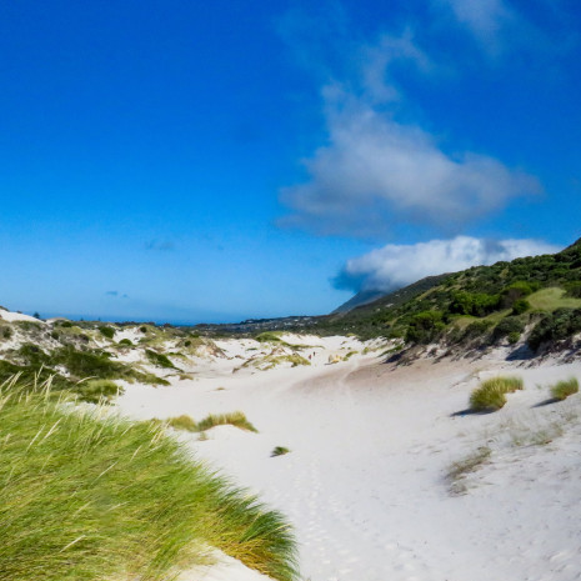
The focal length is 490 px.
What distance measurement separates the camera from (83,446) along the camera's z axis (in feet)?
13.2

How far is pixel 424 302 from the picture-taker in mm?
52151

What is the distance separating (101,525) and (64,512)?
36 cm

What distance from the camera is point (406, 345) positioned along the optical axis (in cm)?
2857

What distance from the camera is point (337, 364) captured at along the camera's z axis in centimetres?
3286

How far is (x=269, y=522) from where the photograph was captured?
5.05 m

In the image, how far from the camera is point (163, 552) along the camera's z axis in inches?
124

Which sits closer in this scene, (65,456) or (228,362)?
(65,456)

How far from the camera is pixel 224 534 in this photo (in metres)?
4.17

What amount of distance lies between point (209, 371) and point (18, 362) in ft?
58.7

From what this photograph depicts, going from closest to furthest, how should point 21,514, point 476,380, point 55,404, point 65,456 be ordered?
point 21,514
point 65,456
point 55,404
point 476,380

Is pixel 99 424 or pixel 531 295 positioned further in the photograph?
pixel 531 295

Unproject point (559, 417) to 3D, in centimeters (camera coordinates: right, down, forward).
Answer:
(571, 272, 998)

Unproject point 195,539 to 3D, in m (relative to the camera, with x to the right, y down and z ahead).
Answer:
(-0.72, 1.91, 3.65)

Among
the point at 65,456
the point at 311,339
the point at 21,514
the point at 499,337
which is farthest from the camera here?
the point at 311,339

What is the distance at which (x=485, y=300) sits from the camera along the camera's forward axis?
2704cm

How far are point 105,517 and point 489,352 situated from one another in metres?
20.5

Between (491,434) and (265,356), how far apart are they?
35.2 meters

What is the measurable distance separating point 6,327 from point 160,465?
29747 millimetres

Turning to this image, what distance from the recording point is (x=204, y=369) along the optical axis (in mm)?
43675

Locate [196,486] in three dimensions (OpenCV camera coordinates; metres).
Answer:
(-0.86, 1.82, 4.44)

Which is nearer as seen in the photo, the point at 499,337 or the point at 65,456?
the point at 65,456

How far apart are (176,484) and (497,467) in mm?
6397
